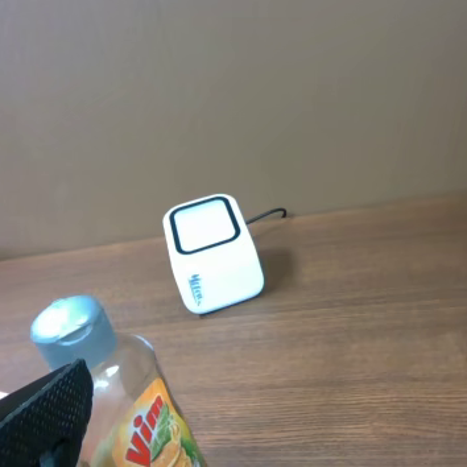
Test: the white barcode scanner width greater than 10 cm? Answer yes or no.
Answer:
no
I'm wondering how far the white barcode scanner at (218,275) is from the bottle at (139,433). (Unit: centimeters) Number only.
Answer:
24.7
